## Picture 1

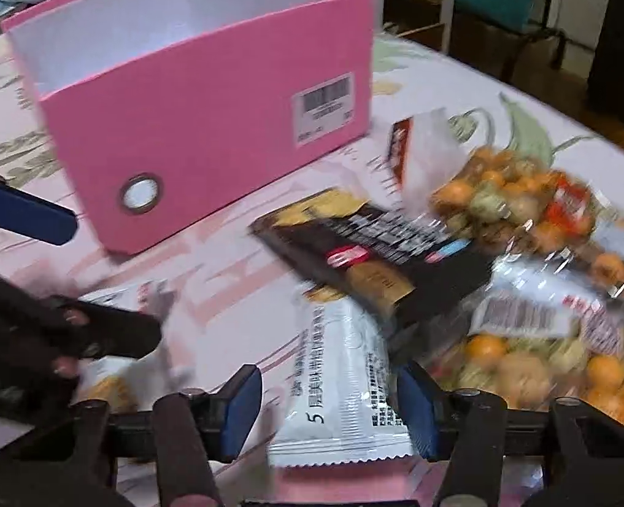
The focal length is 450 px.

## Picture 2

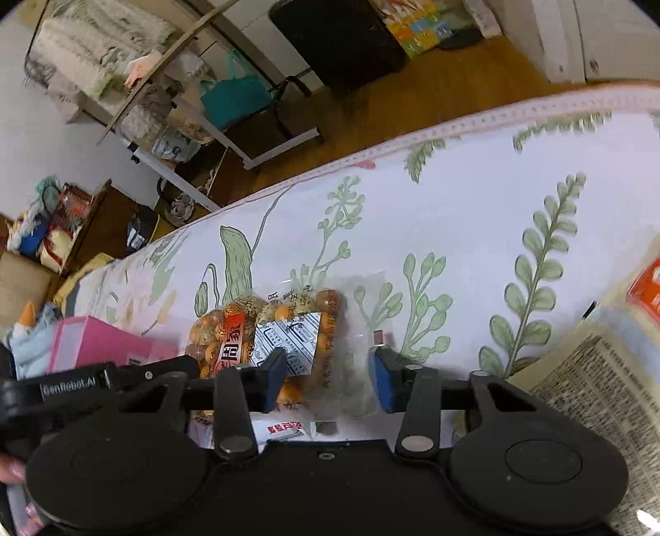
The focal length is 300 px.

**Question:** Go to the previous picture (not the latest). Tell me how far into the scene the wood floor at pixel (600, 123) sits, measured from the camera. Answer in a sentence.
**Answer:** I'd estimate 117.4 cm.

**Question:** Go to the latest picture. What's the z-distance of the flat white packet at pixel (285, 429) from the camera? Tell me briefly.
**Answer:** Depth: 16.0 cm.

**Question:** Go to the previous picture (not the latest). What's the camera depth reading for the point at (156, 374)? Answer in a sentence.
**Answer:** The depth is 20.3 cm.

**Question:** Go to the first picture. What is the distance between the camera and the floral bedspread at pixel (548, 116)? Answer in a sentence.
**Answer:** I'd say 35.9 cm.

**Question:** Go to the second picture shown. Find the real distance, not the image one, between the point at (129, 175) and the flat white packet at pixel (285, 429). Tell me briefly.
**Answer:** Best guess: 195.3 cm.

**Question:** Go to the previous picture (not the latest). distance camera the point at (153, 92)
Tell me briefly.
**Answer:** Approximately 20.4 cm.

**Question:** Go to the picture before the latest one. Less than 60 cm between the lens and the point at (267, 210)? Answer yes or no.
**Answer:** Yes

